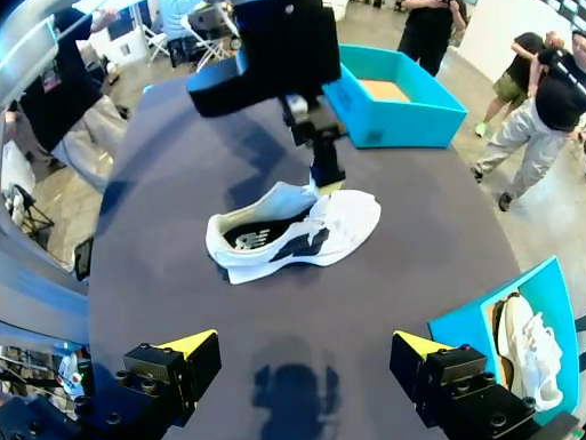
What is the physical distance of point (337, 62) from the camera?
0.148m

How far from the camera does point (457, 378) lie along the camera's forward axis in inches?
2.21

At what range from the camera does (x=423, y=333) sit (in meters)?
0.333

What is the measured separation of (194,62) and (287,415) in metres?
3.651

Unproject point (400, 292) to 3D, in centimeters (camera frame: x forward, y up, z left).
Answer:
(37.2, -12.1, -18.5)

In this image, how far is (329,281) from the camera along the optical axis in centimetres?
38.2

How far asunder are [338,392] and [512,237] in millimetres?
1998

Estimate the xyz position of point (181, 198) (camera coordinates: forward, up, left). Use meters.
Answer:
(0.465, 0.050, 0.234)

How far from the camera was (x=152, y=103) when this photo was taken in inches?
26.70

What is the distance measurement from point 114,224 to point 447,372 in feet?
1.941

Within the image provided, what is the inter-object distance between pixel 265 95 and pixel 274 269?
0.282 metres

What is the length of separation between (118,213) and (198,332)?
34.0 cm

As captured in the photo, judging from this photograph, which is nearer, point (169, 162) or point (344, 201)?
point (344, 201)

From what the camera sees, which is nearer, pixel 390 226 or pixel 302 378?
pixel 302 378

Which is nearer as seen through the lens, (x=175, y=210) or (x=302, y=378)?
(x=302, y=378)

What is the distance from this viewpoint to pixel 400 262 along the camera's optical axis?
400mm

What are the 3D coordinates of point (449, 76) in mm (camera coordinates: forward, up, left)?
(2760, 2436, -2434)

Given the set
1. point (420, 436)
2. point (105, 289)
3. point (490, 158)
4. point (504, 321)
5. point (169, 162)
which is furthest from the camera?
point (490, 158)

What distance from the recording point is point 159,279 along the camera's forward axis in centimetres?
37.7

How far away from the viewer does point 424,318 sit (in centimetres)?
34.7

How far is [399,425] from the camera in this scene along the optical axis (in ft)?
0.826

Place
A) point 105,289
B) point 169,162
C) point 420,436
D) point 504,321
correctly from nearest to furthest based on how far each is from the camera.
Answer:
1. point 420,436
2. point 504,321
3. point 105,289
4. point 169,162

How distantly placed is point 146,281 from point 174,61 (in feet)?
11.371
